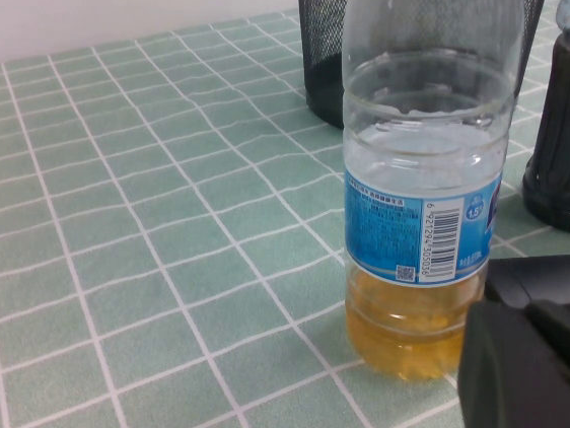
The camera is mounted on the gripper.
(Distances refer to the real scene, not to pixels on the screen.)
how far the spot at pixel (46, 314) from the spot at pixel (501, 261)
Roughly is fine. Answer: I'd say 25 cm.
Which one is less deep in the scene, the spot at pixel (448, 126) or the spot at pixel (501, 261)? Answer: the spot at pixel (448, 126)
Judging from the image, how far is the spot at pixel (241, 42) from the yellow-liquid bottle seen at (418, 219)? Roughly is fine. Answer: They're about 51 cm apart.
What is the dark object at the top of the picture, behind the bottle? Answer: It is a black mesh container, like a basket or bin.
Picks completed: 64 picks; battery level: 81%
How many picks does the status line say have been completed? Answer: 64 picks
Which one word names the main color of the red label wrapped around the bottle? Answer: Blue
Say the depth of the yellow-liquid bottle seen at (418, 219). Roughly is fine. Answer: Close to 24 cm.
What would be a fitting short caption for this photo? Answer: Plastic bottle on a tiled surface
